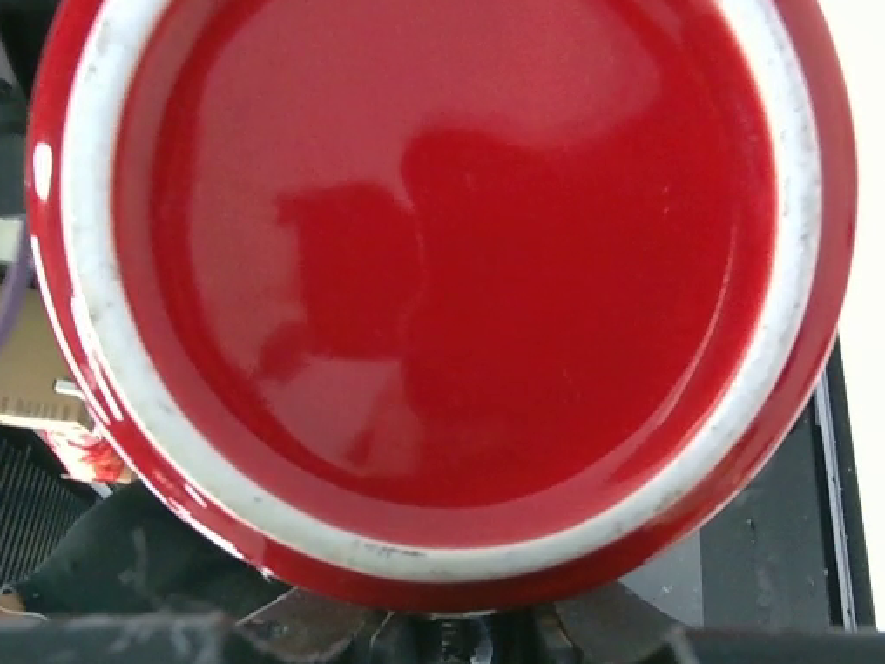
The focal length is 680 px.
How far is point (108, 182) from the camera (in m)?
0.072
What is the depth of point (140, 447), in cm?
7.5
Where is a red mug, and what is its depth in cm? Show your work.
Position in the image: (443, 290)
Edges: (46, 298), (842, 298)
Apparent size = 842 − 46 = 796 px
Real size ≈ 9.0 cm
Depth = focal length × real size / apparent size = 680 × 9.0 / 796 = 7.7 cm
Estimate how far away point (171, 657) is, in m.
0.032
